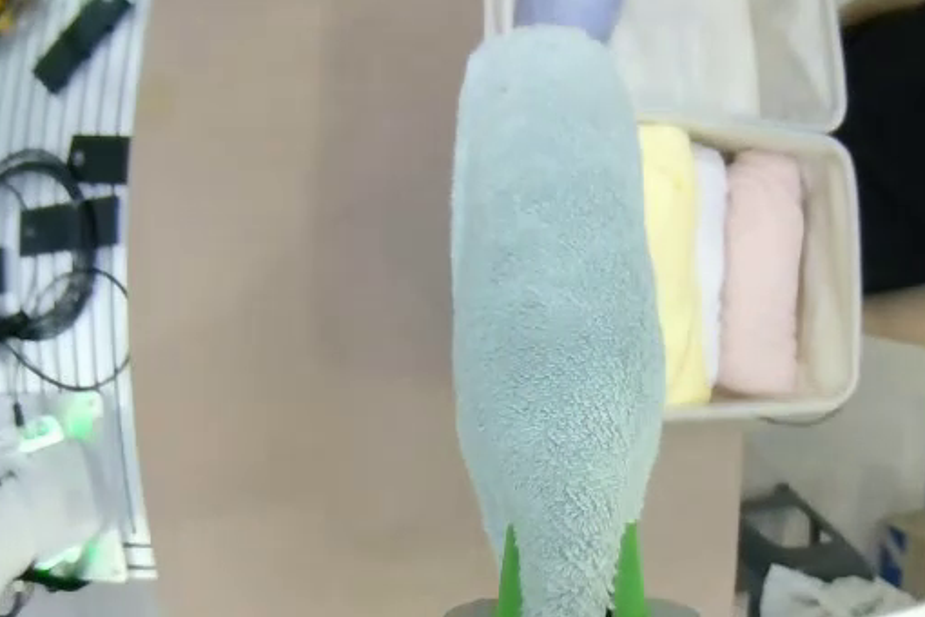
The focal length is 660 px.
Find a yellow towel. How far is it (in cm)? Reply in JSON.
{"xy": [668, 160], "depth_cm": 45.6}
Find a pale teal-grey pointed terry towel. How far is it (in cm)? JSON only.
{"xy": [559, 369], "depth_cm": 14.2}
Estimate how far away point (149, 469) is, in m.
0.548
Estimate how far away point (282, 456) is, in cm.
56.9
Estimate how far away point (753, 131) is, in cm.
46.5
